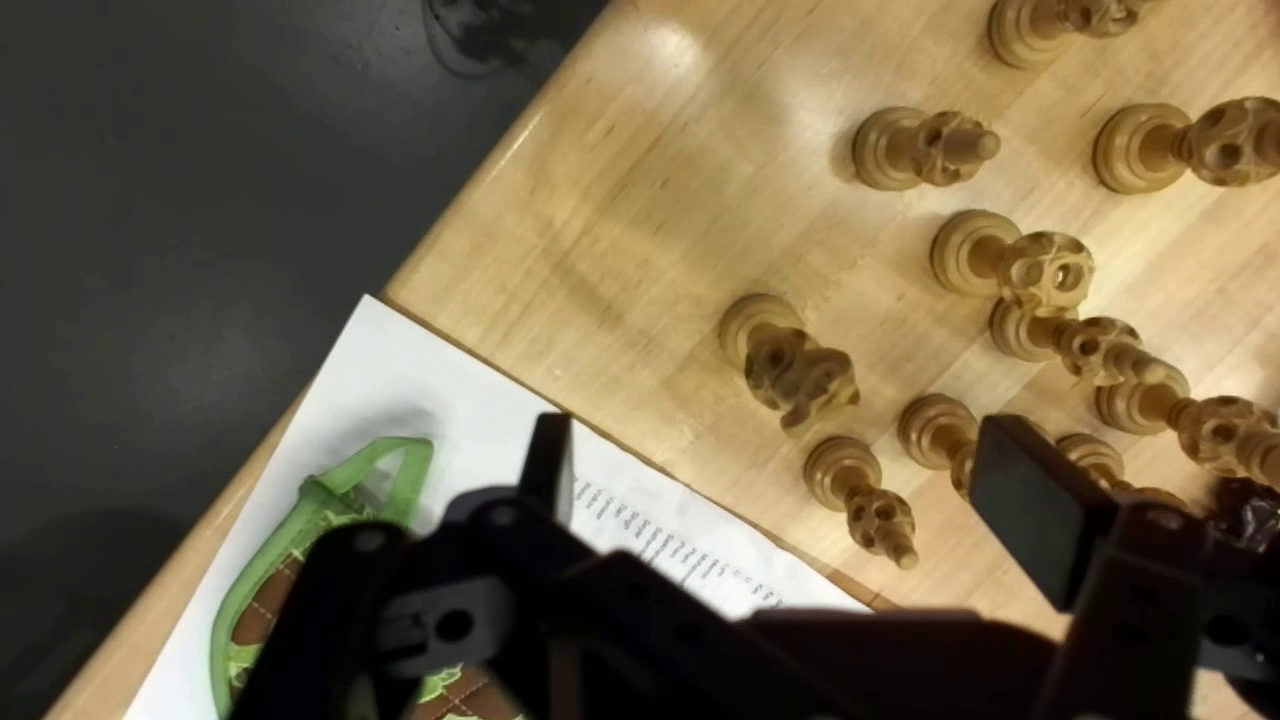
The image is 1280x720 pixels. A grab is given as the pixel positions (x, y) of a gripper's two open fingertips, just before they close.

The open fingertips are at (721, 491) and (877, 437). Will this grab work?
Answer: No

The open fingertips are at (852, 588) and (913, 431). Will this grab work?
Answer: Yes

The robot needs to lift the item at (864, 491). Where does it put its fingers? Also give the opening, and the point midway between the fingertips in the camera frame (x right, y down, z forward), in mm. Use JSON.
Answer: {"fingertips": [[828, 559], [923, 462]], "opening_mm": 46, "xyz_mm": [79, 51, 248]}

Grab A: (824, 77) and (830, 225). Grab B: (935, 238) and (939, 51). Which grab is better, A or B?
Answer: B

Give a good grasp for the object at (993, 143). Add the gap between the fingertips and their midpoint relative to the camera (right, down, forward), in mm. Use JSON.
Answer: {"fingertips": [[928, 220], [934, 72]], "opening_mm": 43, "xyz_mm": [87, -64, 220]}

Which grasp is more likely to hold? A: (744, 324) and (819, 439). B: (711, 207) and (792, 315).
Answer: A

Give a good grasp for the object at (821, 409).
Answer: [[699, 404], [900, 333]]

